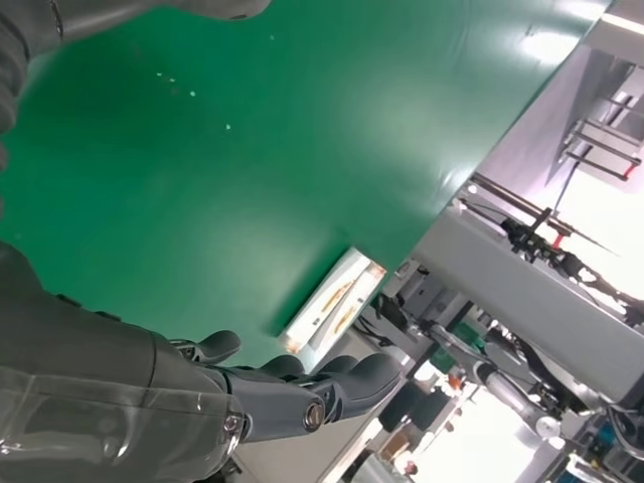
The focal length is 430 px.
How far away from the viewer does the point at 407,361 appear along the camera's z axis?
256.4cm

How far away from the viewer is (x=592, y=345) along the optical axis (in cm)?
140.6

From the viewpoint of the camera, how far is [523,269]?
1523 mm

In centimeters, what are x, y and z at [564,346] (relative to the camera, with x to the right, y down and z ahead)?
(79.1, 34.5, 143.2)

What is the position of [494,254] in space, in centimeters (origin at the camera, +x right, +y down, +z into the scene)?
(61.5, 4.5, 156.6)

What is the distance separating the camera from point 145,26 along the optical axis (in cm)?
25.4

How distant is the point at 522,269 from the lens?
152.3cm

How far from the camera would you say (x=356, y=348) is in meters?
2.567

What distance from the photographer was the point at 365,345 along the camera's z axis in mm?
2549

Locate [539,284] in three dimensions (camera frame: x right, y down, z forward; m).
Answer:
(0.742, 0.146, 1.495)

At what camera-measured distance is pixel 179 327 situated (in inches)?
17.87

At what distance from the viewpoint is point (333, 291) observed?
64.3 centimetres
